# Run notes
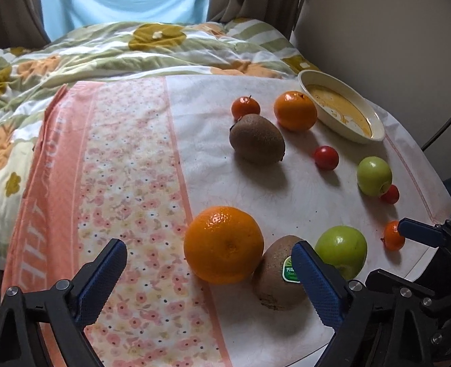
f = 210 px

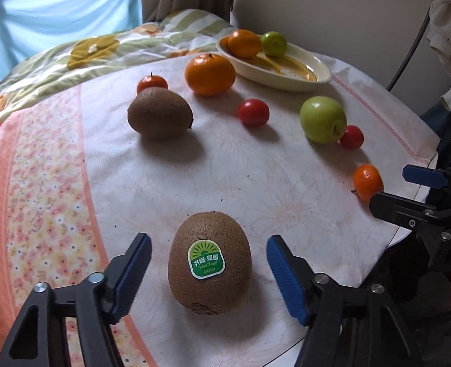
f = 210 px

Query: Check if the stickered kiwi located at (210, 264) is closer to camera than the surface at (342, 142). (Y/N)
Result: Y
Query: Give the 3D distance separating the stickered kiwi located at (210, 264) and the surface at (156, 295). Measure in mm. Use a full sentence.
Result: The vector from the stickered kiwi located at (210, 264) to the surface at (156, 295) has a length of 53 millimetres.
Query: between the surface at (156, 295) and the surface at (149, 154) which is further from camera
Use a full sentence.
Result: Checking the surface at (156, 295) against the surface at (149, 154), the farther from the camera turns out to be the surface at (149, 154).
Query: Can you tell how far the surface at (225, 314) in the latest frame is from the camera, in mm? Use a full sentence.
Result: The depth at the surface at (225, 314) in the latest frame is 115 millimetres.
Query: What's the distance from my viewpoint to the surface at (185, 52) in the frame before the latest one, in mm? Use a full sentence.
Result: The estimated depth of the surface at (185, 52) in the frame before the latest one from the camera is 678 millimetres.
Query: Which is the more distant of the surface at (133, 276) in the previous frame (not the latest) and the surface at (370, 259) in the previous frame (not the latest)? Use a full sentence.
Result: From the camera's viewpoint, the farther of the surface at (133, 276) in the previous frame (not the latest) and the surface at (370, 259) in the previous frame (not the latest) is the surface at (370, 259) in the previous frame (not the latest).
